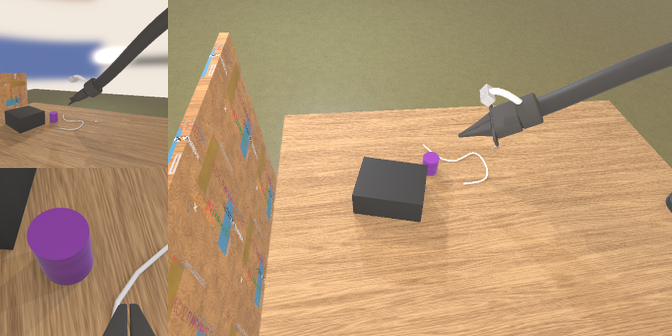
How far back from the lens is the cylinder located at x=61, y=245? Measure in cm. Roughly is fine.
18 centimetres.

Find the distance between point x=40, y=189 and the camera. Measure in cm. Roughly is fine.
26 centimetres.

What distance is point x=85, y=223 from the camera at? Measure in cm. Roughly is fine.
19 centimetres.

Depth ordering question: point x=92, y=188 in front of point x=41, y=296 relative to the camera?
No.

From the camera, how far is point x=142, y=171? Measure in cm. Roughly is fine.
26 centimetres.

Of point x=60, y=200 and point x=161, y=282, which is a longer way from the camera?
Point x=60, y=200.

